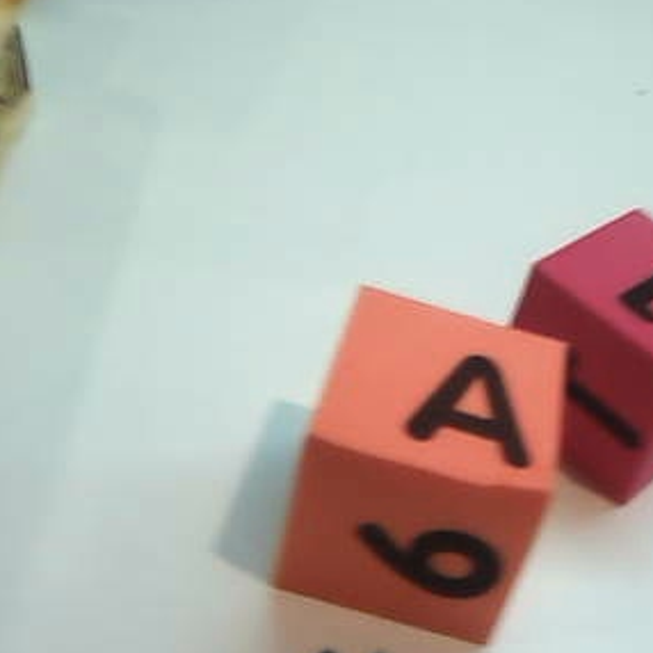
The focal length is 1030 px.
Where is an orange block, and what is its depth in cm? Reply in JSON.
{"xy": [428, 462], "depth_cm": 20.7}
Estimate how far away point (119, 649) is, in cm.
22.0
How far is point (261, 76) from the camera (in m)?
0.414
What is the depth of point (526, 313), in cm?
27.6
